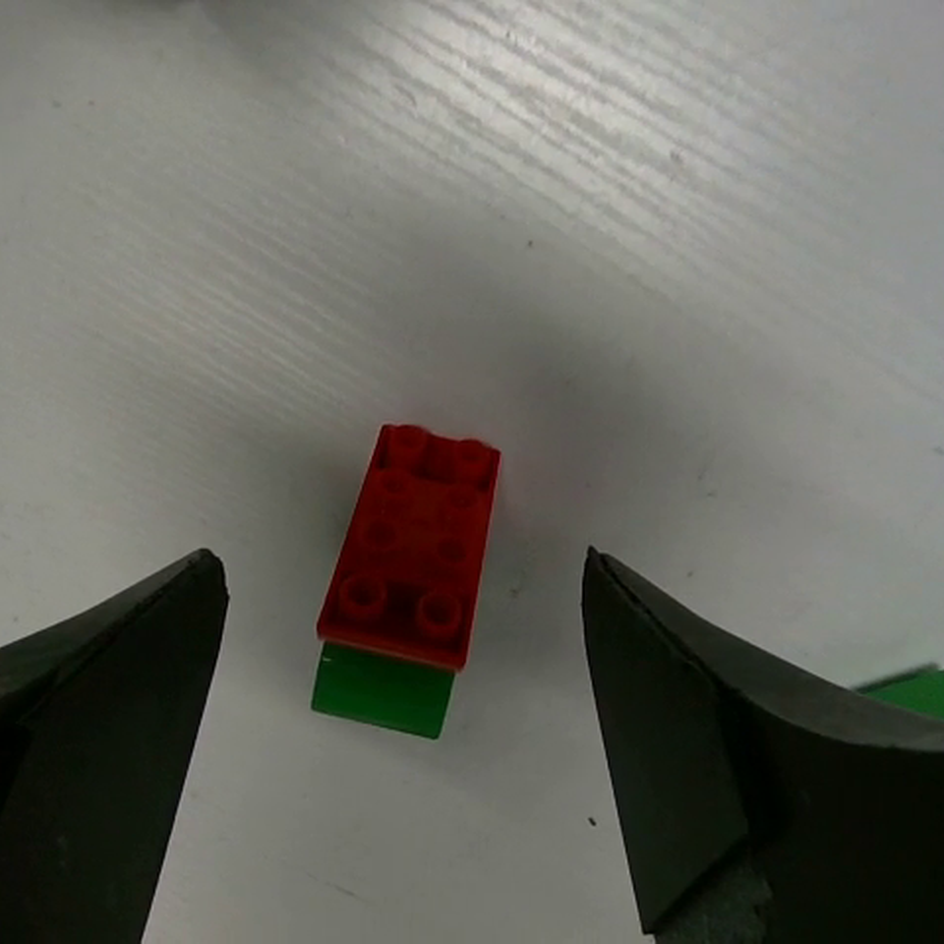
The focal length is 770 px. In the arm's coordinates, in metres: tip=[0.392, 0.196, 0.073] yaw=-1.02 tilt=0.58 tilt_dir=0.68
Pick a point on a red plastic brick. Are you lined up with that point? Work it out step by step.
Red plastic brick: at (402, 598)
Spot straight below the gripper: (420, 514)
Error right in the picture: about -0.003 m
Error up in the picture: about -0.014 m
Picture right, in the arm's axes = (cos(yaw), sin(yaw)) = (cos(-1.02), sin(-1.02)) = (0.523, -0.852)
Picture up, in the arm's axes = (-sin(yaw), cos(yaw)) = (0.852, 0.523)
Move = error right * picture right + error up * picture up = -0.003 * (0.523, -0.852) + (-0.014) * (0.852, 0.523) = (-0.013, -0.005) m
New position = tip + move = (0.392, 0.196) + (-0.013, -0.005) = (0.379, 0.191) m
Distance to move = sqrt((-0.013)^2 + (-0.005)^2) = 0.014 m
Lined up (within 0.02 m)? 0.014 < 0.02, so yes
